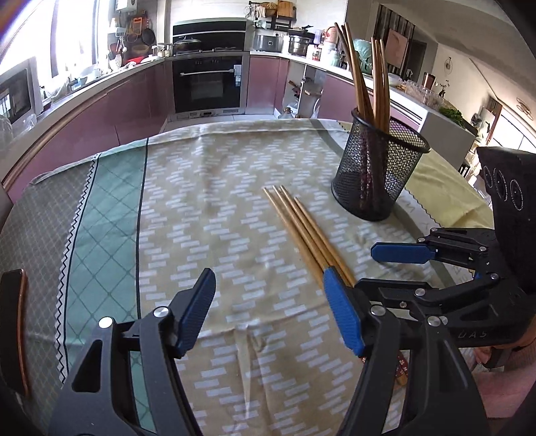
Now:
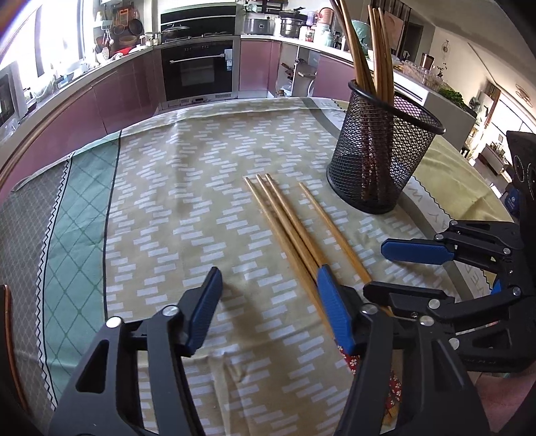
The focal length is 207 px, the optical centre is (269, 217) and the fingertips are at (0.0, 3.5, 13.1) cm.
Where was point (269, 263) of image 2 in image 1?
[284, 255]
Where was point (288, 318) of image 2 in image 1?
[301, 299]
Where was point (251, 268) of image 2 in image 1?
[270, 259]
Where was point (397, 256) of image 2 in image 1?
[385, 256]
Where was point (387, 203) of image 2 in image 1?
[382, 212]
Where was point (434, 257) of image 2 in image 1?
[418, 256]
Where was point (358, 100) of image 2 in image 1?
[358, 126]
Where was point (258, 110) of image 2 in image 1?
[271, 129]
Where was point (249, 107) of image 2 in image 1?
[264, 126]
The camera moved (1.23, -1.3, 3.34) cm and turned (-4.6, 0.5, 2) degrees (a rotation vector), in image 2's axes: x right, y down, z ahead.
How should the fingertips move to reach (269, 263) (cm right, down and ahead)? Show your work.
Match in image 1: (284, 255)
Lens distortion: small
Without the rotation = (284, 255) rotated by (4.6, -0.5, -2) degrees = (283, 238)
Disparity in y = 238 - 263 = -25 px
Pixels from centre = 238 - 217 = 21 px
Depth = (focal length * move down - pixels from centre * move ahead) / disparity = (207 * (-1.3) - 21 * 3.34) / (-25) = (-269.1 - 70.14) / (-25) = -339.24 / (-25) = 13.6 cm
Right of the camera = (x - centre x) * depth / focal length = (269 - 269) * 13.6 / 207 = 0.0 cm
Down from the camera = (y - centre y) * depth / focal length = (263 - 217) * 13.6 / 207 = 3.0 cm
Offset = (right, down, depth) - fingertips = (0.0, 3.0, 13.6) - (0.0, 3.5, 13.1) = (0.0, -0.5, 0.5) cm
Between the fingers? maybe
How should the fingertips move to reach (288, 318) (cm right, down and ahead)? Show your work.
Match in image 1: (301, 299)
Lens distortion: too large to triangulate
Depth by eye ≈ 11.3 cm
Right of the camera ≈ 1.2 cm
Down from the camera ≈ 6.0 cm
Offset = (right, down, depth) - fingertips = (1.2, 6.0, 11.3) - (0.0, 3.5, 13.1) = (1.2, 2.5, -1.8) cm
Between the fingers? no
